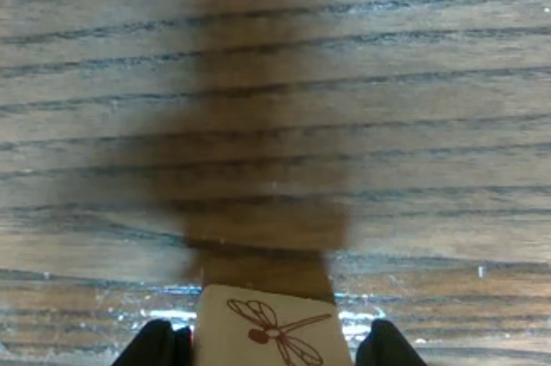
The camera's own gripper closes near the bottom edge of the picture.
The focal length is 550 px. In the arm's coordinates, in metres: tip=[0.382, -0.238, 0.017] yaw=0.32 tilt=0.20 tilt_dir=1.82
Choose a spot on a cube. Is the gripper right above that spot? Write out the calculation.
Cube: at (264, 328)
Going straight down, the gripper lands at: (250, 350)
Gap right in the image ≈ 0.003 m
Gap up in the image ≈ -0.002 m
Image right, in the arm's axes = (cos(yaw), sin(yaw)) = (cos(0.32), sin(0.32)) = (0.949, 0.315)
Image up, in the arm's axes = (-sin(yaw), cos(yaw)) = (-0.315, 0.949)
Move = gap right × image right + gap up × image up = 0.003 × (0.949, 0.315) + (-0.002) × (-0.315, 0.949) = (0.003, -0.001) m
New position = tip + move = (0.382, -0.238) + (0.003, -0.001) = (0.385, -0.239) m
Length of the move = √(0.003² + (-0.001)²) = 0.003 m
Lined up (within 0.02 m)? 0.003 < 0.02, so yes
